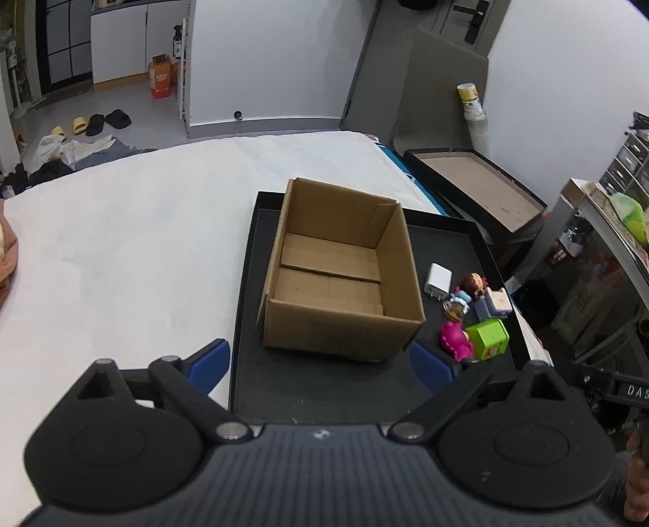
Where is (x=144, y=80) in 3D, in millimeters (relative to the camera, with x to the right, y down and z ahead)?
(-1443, -1553, 1801)

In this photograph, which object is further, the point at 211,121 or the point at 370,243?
the point at 211,121

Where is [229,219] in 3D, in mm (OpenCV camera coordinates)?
(-142, -80, 455)

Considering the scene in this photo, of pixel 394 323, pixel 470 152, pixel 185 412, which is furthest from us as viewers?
pixel 470 152

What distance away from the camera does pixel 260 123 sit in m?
1.510

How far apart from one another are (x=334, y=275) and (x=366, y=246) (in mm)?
79

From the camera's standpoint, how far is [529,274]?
66.6 centimetres

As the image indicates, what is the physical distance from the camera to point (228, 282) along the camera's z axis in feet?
1.257

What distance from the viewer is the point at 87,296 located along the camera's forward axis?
320 millimetres

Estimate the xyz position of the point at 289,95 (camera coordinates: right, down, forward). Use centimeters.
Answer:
(-17.0, -95.5, 145.6)

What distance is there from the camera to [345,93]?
157.2cm

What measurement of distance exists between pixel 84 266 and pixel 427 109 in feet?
3.100

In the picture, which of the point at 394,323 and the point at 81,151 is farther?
the point at 81,151

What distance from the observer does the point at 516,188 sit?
2.714ft

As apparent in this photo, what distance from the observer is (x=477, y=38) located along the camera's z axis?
2.511ft

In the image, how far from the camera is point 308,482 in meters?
0.044

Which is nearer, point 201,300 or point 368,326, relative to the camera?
point 368,326

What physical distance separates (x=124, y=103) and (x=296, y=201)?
204.8 centimetres

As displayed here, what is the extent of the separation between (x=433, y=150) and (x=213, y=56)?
1.115m

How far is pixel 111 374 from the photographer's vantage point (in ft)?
0.240

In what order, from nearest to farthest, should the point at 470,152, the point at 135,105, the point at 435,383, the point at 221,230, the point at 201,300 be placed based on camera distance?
the point at 435,383 < the point at 201,300 < the point at 221,230 < the point at 470,152 < the point at 135,105

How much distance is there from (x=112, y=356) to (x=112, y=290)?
9.7 cm

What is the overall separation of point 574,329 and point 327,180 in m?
0.762
